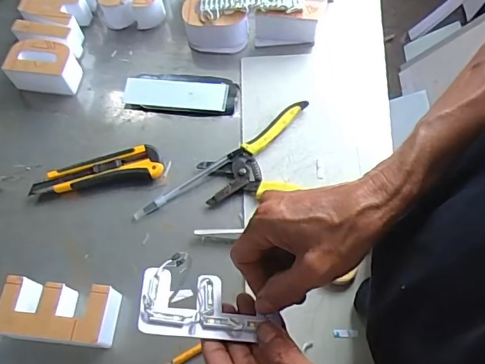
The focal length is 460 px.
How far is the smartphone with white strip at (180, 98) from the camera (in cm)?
60.4
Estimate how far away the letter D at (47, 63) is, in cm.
61.4
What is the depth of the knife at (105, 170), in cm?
55.6
